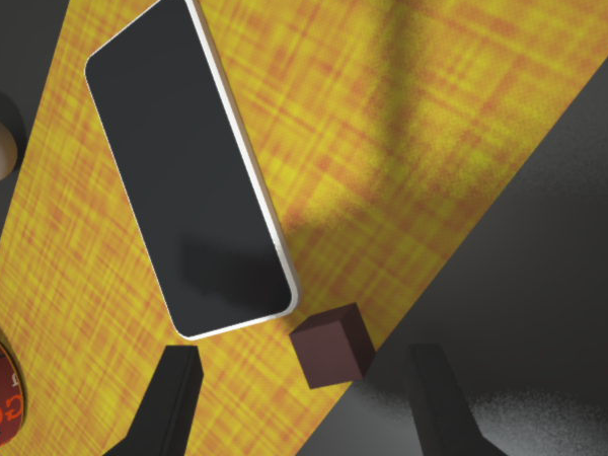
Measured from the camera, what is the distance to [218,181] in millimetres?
167

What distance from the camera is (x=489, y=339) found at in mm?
141

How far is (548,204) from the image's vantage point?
0.128 m

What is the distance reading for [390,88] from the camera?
14.3 cm

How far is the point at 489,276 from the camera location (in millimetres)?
138

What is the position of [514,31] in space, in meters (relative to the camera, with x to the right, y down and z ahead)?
(0.068, -0.063, 0.126)

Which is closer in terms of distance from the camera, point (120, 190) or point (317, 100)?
point (317, 100)

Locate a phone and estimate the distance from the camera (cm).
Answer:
[191,172], 17.2 cm

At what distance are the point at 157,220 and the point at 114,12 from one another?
0.344 feet

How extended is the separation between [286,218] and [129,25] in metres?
0.115

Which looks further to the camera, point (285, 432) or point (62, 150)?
point (62, 150)

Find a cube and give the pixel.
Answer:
[333,347]

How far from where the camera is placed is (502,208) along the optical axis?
13.4cm

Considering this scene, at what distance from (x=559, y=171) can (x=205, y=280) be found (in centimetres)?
14.4

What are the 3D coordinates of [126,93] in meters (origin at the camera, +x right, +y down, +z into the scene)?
(-0.084, -0.063, 0.181)

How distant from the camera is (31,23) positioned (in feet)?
0.693

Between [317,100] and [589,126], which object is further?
[317,100]

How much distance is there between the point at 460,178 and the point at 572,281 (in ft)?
0.160

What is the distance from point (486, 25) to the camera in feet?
0.422
